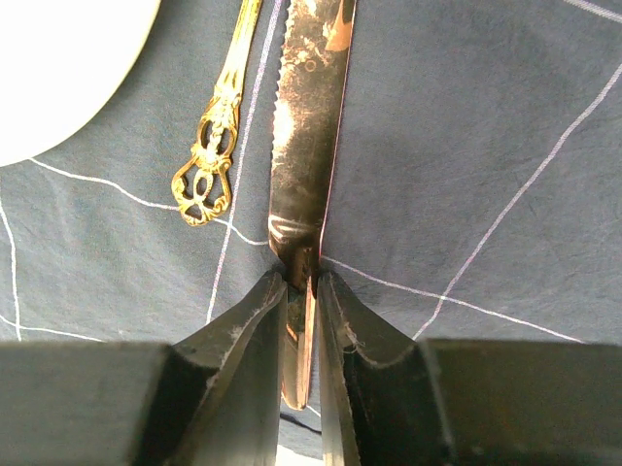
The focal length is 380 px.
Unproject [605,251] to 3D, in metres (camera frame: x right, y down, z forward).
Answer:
(0.100, 0.007, 0.127)

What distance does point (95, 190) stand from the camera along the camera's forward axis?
5.39 inches

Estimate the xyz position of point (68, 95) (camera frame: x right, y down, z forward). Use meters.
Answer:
(-0.069, -0.038, 0.108)

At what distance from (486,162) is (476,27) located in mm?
38

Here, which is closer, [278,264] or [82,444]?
[82,444]

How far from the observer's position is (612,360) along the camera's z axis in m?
0.032

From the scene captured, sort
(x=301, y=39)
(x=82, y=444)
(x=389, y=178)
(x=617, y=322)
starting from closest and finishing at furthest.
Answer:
1. (x=82, y=444)
2. (x=301, y=39)
3. (x=389, y=178)
4. (x=617, y=322)

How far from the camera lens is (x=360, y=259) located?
0.141 meters

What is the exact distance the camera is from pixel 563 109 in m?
0.104

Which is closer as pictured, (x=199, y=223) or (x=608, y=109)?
(x=608, y=109)

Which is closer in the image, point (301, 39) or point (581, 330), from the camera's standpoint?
point (301, 39)

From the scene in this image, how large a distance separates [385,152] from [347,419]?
81 mm

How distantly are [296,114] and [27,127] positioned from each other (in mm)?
82

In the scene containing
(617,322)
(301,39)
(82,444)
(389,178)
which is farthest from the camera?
(617,322)

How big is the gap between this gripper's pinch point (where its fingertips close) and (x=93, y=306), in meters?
0.101

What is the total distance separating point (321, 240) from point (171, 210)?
5.5 cm

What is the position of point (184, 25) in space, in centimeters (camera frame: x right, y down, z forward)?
(-3.4, -5.5, 10.2)

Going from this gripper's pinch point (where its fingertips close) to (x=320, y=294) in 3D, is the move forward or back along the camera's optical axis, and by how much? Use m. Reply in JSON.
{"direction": "back", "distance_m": 0.028}

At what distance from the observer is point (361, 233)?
13.5 cm

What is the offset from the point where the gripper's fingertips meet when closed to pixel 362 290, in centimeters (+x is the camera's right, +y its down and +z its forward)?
(2.3, 0.5, 0.0)

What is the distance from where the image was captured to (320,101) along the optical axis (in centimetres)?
10.9

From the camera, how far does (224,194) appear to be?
13.2 cm

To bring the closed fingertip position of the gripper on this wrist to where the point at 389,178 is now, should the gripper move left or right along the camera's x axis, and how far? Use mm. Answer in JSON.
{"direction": "right", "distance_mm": 28}

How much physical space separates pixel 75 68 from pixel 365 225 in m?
0.099

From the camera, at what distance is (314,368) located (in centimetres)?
17.8

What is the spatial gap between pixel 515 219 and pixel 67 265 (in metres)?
0.175

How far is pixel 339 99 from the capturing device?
10.8 centimetres
